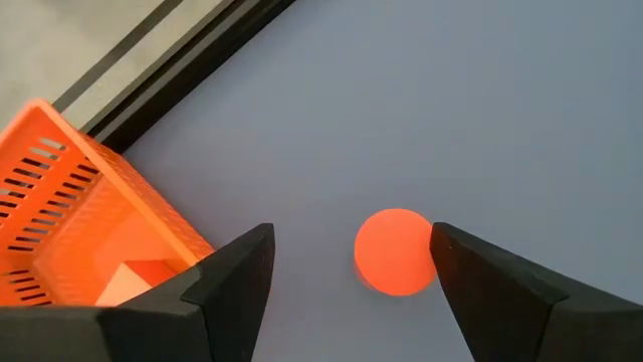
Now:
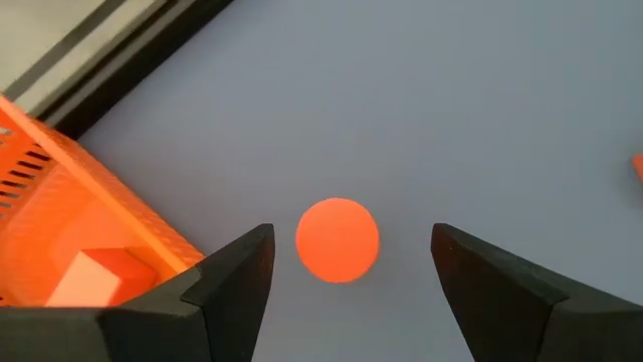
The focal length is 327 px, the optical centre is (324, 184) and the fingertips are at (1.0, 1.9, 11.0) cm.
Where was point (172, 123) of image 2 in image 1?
[214, 135]
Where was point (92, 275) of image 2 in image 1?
[128, 283]
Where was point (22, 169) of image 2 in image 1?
[73, 181]
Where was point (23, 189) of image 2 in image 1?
[73, 200]
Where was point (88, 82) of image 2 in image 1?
[137, 98]
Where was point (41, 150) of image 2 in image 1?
[90, 163]
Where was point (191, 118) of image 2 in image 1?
[232, 130]
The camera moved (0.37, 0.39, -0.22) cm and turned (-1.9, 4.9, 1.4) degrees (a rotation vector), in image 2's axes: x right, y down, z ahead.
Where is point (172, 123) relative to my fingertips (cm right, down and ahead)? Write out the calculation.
In image 1: (214, 135)
Lens distortion: small
Without the rotation = (214, 135) rotated by (1.9, -4.9, -1.4) degrees = (180, 125)
Parallax in x = 180 - 172 = 8 px, too small to triangulate
Estimated depth ~ 19.5 cm
Right of the camera = (x - centre x) * depth / focal length = (172 - 324) * 19.5 / 327 = -9.1 cm
Down from the camera = (y - centre y) * depth / focal length = (123 - 184) * 19.5 / 327 = -3.6 cm
From the fingertips = (right, down, depth) - fingertips = (-9.1, -3.6, 19.5) - (1.0, 1.9, 11.0) = (-10.1, -5.5, 8.5) cm
If I closed now, would that point be between the fingertips? no
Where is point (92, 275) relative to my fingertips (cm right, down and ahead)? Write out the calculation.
In image 1: (128, 283)
Lens distortion: small
Without the rotation = (128, 283) rotated by (1.9, -4.9, -1.4) degrees = (93, 282)
Parallax in y = 282 - 275 = 7 px, too small to triangulate
Estimated depth ~ 15.0 cm
Right of the camera ~ -10.8 cm
Down from the camera ~ 4.2 cm
From the fingertips = (right, down, depth) - fingertips = (-10.8, 4.2, 15.0) - (1.0, 1.9, 11.0) = (-11.8, 2.3, 4.0) cm
If I closed now, would that point be between the fingertips? no
